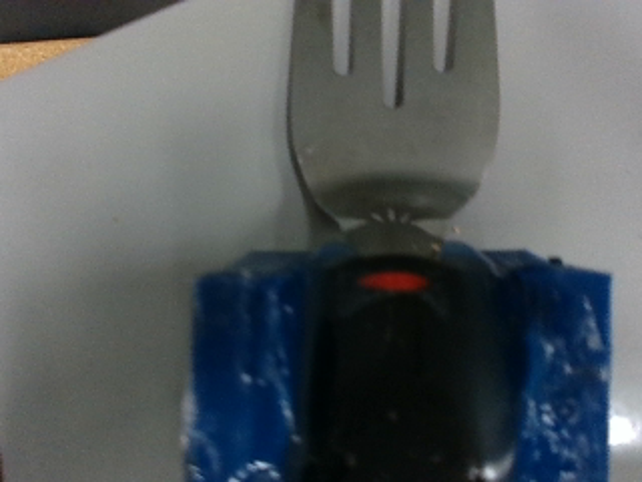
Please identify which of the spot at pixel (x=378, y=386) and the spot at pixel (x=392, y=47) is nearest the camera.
The spot at pixel (x=378, y=386)

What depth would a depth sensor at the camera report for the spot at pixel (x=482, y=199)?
12.3cm

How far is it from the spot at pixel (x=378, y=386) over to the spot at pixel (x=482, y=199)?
6.2cm

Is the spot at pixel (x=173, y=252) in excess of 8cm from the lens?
Yep

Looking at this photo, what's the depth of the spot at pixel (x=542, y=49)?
13.1cm

